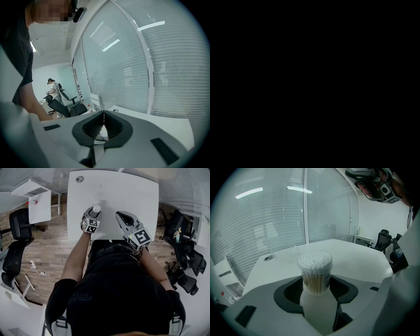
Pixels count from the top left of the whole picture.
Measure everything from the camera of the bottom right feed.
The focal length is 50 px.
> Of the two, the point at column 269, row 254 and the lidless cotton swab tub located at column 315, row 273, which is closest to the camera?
the lidless cotton swab tub located at column 315, row 273
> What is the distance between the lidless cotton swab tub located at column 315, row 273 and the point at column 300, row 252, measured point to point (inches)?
around 9.4 inches
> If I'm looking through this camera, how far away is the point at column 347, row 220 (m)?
around 0.792 metres
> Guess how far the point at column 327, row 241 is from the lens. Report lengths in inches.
around 19.1 inches
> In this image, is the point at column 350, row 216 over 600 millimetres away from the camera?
yep
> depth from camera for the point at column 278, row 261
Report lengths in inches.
around 8.1 inches
